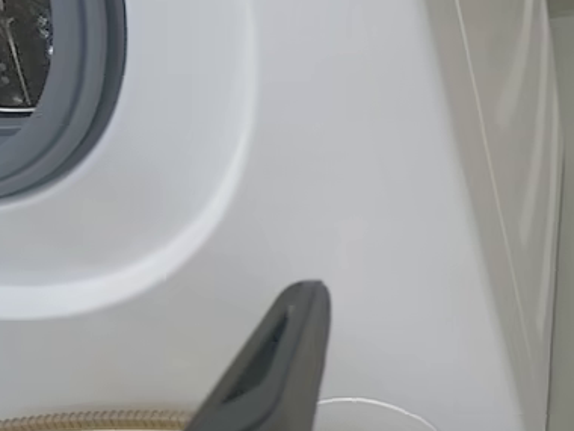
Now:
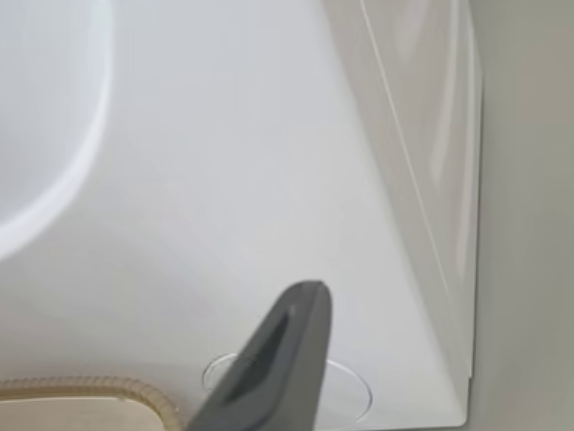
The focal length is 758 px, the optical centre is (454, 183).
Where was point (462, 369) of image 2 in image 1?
[538, 429]
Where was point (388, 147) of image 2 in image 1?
[489, 215]
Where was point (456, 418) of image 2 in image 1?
out of view
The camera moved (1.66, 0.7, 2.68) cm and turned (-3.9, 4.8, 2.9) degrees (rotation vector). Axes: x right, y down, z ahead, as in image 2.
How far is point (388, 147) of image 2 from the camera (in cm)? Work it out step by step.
Same point in image 1: (489, 215)
Lens distortion: small
With the camera's turn undone = (489, 215) rotated by (3.9, -4.8, -2.9) degrees = (426, 163)
Parallax in x = 426 - 388 = 38 px
Pixels from centre = 426 - 454 = -28 px
Depth = (focal length × move right - pixels from centre × move ahead) / parallax = (758 × 1.66 - (-28) × 2.68) / 38 = (1258.28 - (-75.04)) / 38 = 1333.32 / 38 = 35.1 cm
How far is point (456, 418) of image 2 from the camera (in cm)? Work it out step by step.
Same point in image 1: out of view, so can't triangulate
Depth ≈ 48.4 cm
